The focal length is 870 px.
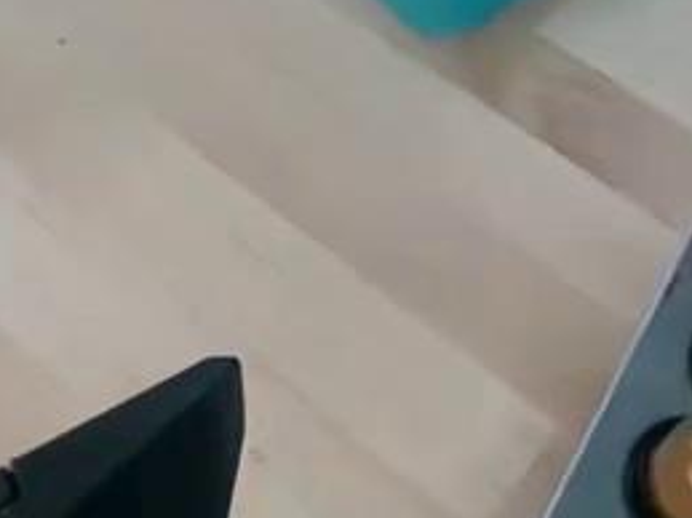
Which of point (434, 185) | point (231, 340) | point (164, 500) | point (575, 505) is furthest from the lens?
point (434, 185)

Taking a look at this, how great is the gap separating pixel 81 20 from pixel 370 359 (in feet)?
0.635

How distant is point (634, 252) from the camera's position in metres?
0.322

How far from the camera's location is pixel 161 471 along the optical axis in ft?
0.281

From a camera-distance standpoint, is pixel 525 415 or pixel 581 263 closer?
pixel 525 415

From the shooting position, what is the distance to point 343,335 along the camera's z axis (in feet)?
1.007

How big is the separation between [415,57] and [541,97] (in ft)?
0.183

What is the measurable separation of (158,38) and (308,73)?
0.065m

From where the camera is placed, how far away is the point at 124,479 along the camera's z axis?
79 millimetres

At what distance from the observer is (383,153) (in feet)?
1.127

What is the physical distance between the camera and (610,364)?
301 millimetres

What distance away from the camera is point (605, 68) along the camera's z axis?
36.6cm

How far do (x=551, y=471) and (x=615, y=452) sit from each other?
2.3 cm

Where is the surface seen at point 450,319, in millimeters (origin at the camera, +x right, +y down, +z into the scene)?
(38, 21, 310)

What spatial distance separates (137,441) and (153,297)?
236 mm

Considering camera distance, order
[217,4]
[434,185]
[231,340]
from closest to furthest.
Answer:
[231,340]
[434,185]
[217,4]

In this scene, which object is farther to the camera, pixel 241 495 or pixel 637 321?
pixel 637 321

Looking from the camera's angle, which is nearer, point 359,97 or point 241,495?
point 241,495

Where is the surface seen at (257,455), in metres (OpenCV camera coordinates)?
(-0.028, 0.064, 0.287)

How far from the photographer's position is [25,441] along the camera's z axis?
0.951 feet

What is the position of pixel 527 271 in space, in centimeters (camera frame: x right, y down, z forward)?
(6.8, 0.4, 31.8)

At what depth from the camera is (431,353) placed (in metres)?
0.303
